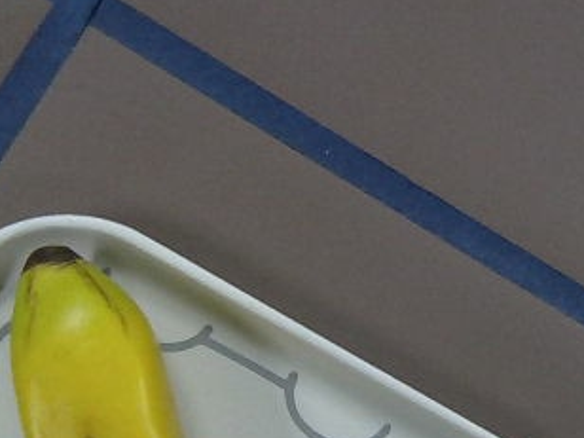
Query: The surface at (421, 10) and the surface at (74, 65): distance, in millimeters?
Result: Best guess: 94 mm.
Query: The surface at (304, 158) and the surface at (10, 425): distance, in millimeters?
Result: Best guess: 101 mm.
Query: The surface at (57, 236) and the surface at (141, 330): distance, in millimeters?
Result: Best guess: 38 mm.
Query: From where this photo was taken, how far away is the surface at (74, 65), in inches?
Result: Estimated at 9.4 in.
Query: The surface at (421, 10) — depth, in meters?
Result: It's about 0.249 m away.
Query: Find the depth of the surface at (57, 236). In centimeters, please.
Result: Around 22.7 cm.
